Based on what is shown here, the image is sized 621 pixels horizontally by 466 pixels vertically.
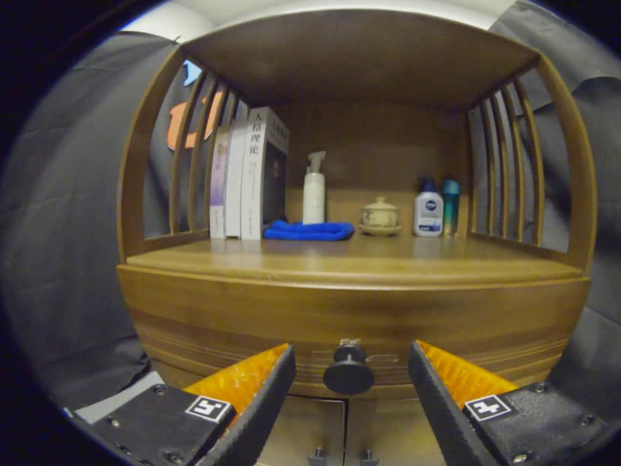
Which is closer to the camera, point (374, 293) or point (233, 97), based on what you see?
point (374, 293)

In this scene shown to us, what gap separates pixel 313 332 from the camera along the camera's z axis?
180 mm

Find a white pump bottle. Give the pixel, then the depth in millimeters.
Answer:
(314, 189), 484 millimeters

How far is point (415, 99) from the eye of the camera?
17.34 inches

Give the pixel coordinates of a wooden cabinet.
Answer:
(351, 308)

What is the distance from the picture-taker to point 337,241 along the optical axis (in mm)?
371

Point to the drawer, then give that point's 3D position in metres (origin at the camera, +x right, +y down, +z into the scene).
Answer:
[317, 319], at (0.004, 0.077, 0.178)

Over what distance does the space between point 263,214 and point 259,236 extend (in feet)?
0.14

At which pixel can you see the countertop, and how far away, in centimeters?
(355, 259), 24.5 centimeters

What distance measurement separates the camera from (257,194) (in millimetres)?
393

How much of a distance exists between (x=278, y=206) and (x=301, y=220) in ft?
0.24

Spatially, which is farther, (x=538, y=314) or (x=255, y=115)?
(x=255, y=115)

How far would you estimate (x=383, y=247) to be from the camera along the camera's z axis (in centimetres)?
31.8

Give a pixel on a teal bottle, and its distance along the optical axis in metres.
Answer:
(451, 198), 0.452 metres

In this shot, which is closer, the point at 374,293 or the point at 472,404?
the point at 472,404

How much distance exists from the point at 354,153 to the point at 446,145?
21.7cm

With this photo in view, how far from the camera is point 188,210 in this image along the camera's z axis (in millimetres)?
373

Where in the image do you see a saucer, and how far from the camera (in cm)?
(380, 231), 43.1 cm

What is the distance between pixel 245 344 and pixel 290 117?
1.793 feet

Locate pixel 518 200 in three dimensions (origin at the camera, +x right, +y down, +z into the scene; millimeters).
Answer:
(315, -67, 270)

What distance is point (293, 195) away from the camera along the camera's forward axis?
54.1 cm

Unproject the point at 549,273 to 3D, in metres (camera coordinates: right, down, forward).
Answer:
(0.228, 0.040, 0.145)

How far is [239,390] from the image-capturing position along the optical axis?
3.31 inches
